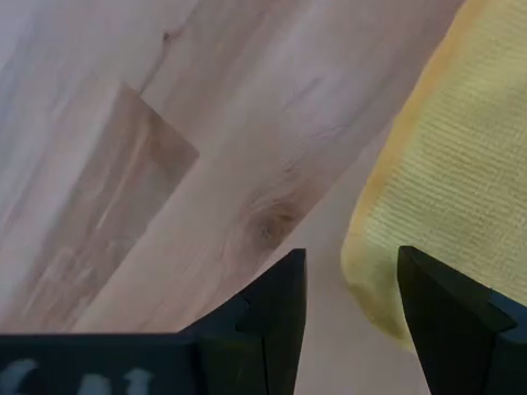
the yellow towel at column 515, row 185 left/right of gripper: right
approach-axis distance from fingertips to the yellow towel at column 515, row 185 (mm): 7
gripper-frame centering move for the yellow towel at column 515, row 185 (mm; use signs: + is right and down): (51, -23)
